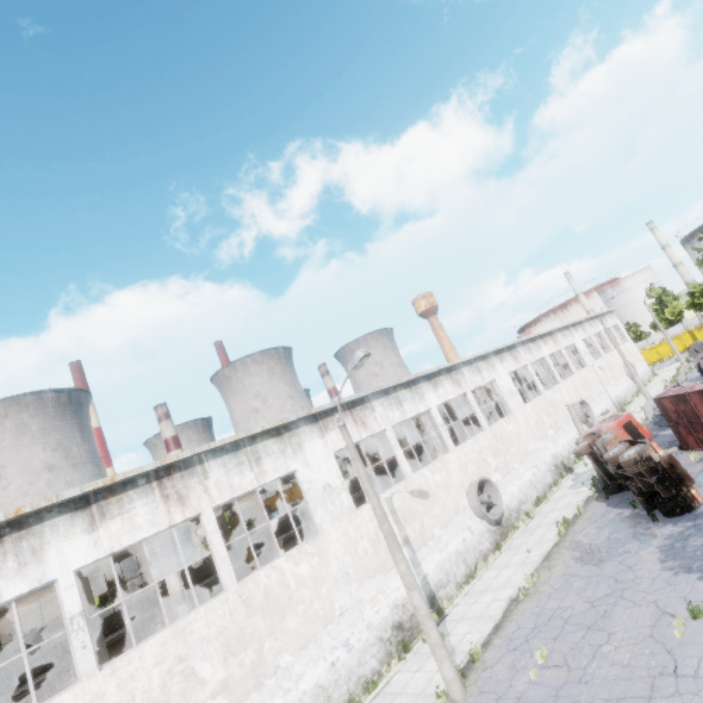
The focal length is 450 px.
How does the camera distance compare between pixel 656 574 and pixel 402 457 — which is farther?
pixel 402 457

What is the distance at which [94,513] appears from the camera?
14314 mm

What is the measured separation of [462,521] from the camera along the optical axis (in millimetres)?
23304

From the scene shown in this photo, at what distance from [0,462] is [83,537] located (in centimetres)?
9139

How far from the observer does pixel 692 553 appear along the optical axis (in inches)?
564

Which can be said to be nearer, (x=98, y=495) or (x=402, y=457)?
(x=98, y=495)

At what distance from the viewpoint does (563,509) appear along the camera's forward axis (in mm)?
24663

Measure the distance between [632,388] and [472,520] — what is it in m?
35.4

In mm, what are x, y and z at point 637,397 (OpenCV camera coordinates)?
(30642, 4875, 45933)

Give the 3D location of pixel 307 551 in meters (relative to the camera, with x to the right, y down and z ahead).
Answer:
(-1.56, 7.48, 17.70)

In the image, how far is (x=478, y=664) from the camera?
1480cm

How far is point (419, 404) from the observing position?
2528 centimetres

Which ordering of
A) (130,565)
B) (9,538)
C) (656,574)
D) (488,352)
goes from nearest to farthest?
1. (9,538)
2. (656,574)
3. (488,352)
4. (130,565)

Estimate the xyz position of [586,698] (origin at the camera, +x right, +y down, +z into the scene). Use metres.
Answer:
(5.72, 8.35, 11.06)

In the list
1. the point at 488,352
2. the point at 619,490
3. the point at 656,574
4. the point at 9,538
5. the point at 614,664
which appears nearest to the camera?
the point at 614,664

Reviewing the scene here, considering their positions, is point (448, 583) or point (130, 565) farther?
point (130, 565)

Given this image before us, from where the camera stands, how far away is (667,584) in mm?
13514

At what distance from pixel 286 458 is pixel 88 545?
7035mm

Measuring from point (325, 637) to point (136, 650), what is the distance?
20.5 ft

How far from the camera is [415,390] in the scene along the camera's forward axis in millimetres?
25599

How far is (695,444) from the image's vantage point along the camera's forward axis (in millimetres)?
22705

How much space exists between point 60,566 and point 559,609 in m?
15.3

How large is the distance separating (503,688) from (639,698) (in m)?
3.94
